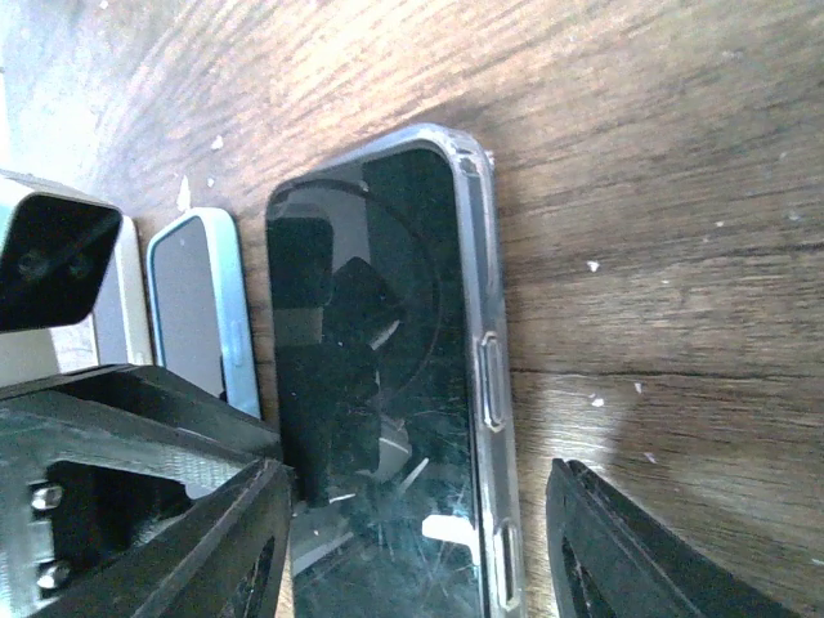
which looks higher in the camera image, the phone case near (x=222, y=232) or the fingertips The phone case near (x=222, y=232)
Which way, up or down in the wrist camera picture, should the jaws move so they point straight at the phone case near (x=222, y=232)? Up
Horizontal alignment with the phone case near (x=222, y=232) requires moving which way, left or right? Left
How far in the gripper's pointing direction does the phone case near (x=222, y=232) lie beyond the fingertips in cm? 11.8 centimeters
